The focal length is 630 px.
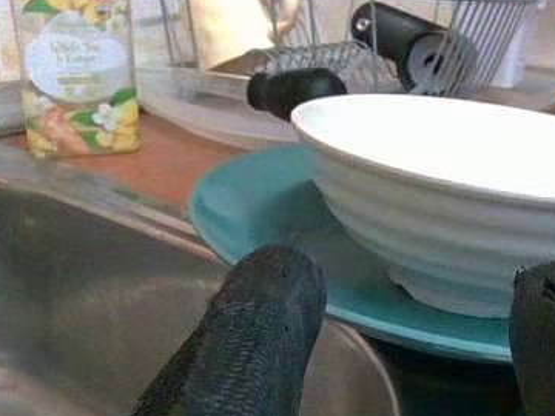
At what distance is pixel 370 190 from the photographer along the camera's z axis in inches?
7.67

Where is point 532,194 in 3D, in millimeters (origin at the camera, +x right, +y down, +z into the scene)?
(71, -4, 165)

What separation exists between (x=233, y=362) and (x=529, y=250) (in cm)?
13.6

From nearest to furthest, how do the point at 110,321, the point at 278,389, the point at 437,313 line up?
the point at 278,389 → the point at 437,313 → the point at 110,321

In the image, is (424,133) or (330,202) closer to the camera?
(330,202)

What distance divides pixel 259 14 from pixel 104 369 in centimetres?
32.4

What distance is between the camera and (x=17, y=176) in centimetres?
39.5

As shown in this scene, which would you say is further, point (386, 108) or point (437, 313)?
point (386, 108)

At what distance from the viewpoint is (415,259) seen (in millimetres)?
204

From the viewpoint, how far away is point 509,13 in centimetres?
59.7

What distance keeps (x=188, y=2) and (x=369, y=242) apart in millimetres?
400

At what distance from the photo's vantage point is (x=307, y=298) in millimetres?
93

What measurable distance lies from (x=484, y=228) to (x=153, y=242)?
198 millimetres

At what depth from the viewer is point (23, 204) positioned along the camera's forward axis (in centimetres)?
38.3

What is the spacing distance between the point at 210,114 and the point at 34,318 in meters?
0.19

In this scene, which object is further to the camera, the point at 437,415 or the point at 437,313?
the point at 437,313

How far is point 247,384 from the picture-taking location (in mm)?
65

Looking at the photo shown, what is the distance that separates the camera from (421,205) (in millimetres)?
184

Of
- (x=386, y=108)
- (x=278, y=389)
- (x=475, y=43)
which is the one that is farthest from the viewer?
(x=475, y=43)

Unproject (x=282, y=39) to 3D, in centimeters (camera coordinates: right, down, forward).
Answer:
(0.6, -14.9, 55.8)

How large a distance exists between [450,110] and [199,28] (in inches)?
12.07

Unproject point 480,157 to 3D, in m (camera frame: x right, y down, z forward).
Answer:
(0.101, -0.025, 0.300)

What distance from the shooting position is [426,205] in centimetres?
18.3
